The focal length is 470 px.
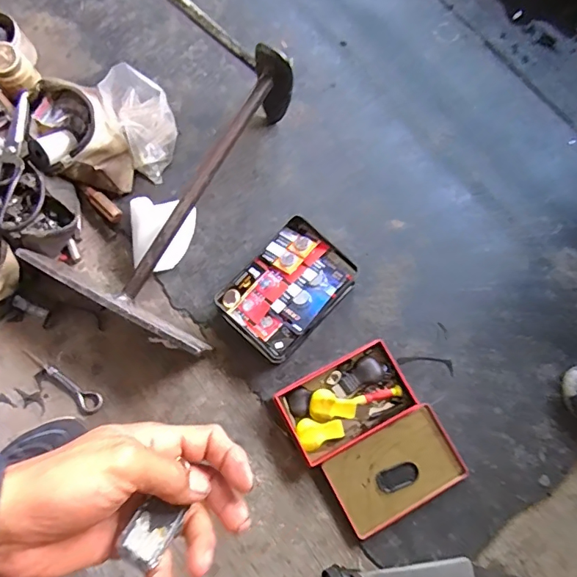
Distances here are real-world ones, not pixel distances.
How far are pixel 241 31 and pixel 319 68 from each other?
127mm

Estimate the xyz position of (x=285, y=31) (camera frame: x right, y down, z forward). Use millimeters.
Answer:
(-4, -383, 703)

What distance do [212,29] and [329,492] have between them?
567mm

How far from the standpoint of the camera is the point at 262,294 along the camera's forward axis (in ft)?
1.927

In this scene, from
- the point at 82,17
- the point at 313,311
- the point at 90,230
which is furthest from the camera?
the point at 82,17

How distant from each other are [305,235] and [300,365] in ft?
0.553

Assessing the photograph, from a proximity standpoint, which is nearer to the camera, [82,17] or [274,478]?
[274,478]

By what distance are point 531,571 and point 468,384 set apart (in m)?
0.230

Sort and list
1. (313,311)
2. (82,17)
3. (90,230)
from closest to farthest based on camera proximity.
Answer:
1. (313,311)
2. (90,230)
3. (82,17)

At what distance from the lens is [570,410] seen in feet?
1.910

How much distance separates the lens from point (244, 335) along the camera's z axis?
1.934 feet

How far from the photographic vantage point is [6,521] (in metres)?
0.229

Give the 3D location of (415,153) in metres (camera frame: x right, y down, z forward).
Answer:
(0.184, -0.196, 0.681)

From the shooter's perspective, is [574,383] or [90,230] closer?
[574,383]

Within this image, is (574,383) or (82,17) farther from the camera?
(82,17)

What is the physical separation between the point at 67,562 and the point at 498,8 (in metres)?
0.860

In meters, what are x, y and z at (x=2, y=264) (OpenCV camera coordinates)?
(-0.337, -0.028, 0.554)

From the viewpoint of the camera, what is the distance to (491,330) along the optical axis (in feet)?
2.067

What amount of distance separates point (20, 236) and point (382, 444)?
1.658 ft

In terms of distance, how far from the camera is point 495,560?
1.880 ft

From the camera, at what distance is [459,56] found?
2.293ft

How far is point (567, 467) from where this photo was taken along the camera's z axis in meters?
0.592

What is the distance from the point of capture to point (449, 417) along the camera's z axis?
1.982 feet
